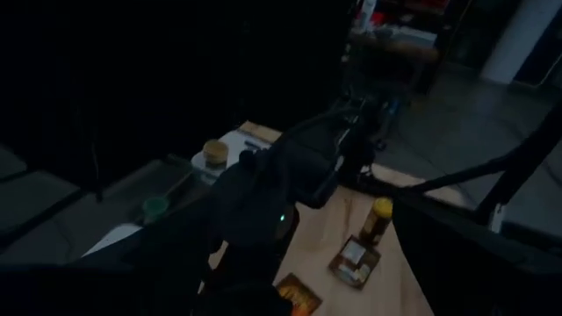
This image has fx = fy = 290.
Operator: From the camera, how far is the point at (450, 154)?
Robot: 295.8 centimetres
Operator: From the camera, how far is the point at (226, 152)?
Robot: 66.4 centimetres
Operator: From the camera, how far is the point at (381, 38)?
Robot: 242.7 centimetres
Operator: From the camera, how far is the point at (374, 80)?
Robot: 308.0 centimetres
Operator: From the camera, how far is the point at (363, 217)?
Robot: 73.2 centimetres
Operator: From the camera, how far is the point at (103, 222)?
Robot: 163.7 centimetres
